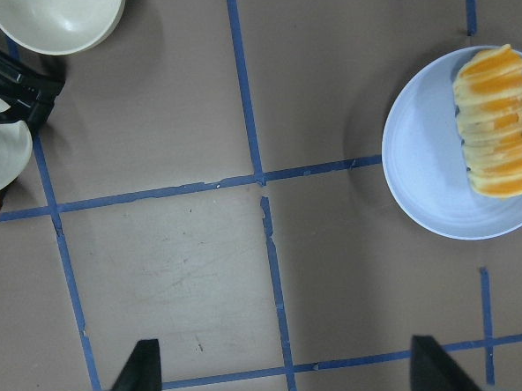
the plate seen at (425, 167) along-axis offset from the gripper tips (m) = 0.30
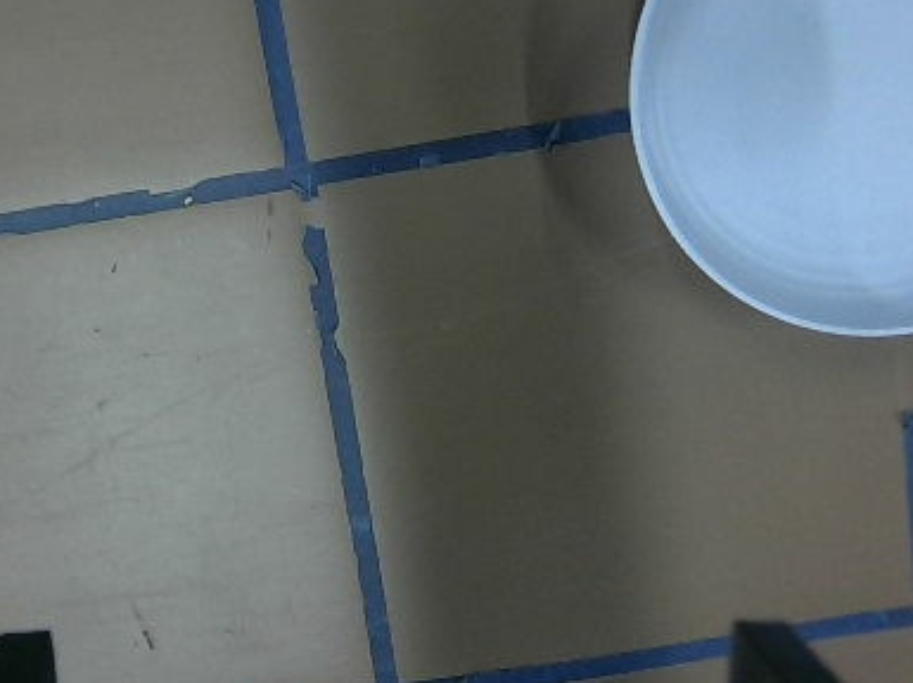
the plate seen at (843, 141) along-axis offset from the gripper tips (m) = 0.30
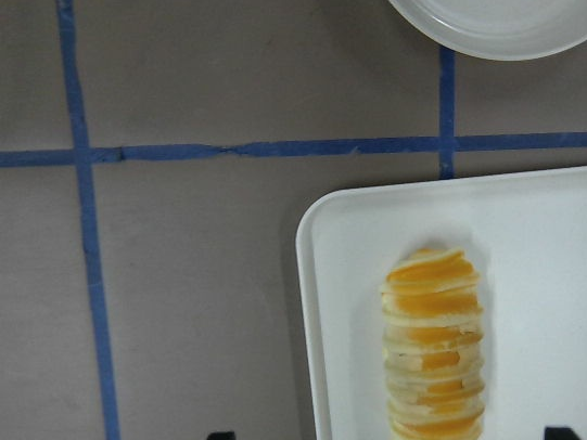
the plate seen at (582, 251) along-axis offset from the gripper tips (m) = 0.20
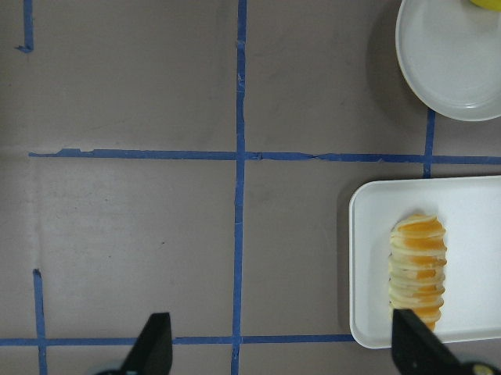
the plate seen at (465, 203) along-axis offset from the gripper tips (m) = 0.31
